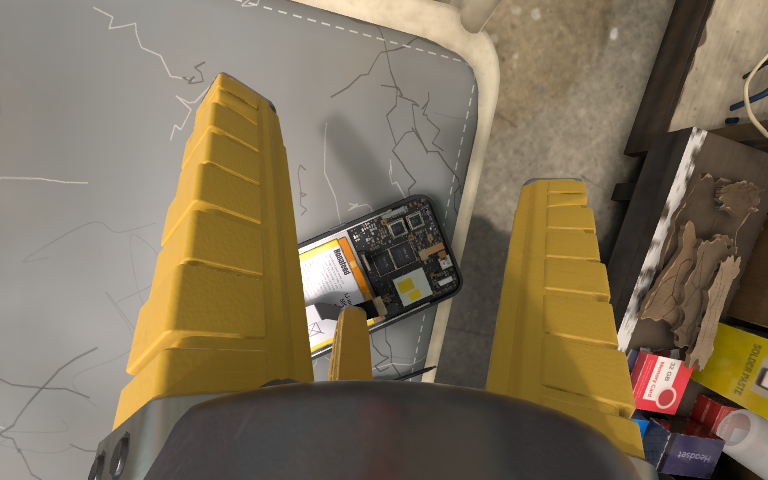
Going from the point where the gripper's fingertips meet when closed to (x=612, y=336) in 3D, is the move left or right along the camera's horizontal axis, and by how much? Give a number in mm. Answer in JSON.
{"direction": "right", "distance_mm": 48}

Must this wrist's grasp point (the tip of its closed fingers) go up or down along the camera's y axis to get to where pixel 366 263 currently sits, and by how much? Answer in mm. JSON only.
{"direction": "down", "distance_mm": 23}

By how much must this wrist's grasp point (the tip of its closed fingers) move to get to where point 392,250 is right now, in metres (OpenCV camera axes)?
(0.006, 0.016, 0.063)

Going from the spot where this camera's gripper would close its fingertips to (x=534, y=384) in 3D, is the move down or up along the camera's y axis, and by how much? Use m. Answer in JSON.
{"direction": "down", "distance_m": 0.038}

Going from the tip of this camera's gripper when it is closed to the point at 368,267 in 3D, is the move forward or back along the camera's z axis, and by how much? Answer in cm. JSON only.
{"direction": "forward", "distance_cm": 4.9}

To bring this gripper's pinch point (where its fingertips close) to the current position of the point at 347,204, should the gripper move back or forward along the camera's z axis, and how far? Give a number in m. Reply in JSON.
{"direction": "forward", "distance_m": 0.060}

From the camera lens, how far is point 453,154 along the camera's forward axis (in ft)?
0.652

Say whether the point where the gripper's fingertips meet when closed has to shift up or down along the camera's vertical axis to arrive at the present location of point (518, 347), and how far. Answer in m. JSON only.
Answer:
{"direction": "down", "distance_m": 0.033}

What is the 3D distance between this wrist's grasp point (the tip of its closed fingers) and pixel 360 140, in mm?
79

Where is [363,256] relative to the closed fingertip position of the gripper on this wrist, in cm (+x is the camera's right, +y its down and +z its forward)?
(-1.3, 1.9, 4.8)

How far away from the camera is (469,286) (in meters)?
0.676

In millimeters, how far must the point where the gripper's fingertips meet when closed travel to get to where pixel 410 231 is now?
66

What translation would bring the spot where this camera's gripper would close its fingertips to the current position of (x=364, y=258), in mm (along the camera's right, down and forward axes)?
(-12, 20, 48)

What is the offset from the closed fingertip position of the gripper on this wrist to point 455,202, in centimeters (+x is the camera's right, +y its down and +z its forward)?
(5.0, -1.8, 7.1)

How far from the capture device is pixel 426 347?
8.81 inches

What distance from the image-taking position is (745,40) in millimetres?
577

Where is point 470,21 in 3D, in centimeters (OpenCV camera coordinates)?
(5.5, -13.8, 18.6)

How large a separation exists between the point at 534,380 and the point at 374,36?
0.201 m
